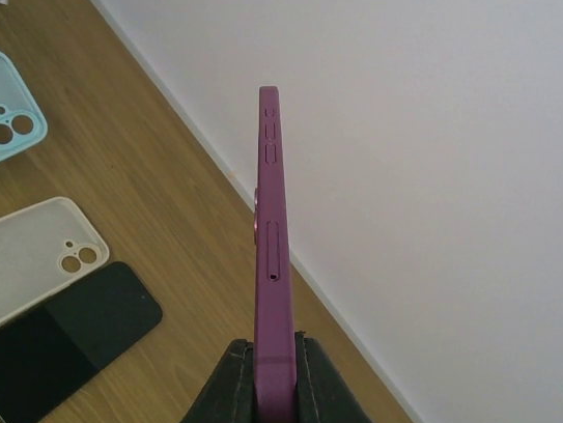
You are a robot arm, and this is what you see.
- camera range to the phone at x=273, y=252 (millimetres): 100
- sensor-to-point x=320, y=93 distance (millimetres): 472
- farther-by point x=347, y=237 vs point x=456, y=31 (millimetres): 146
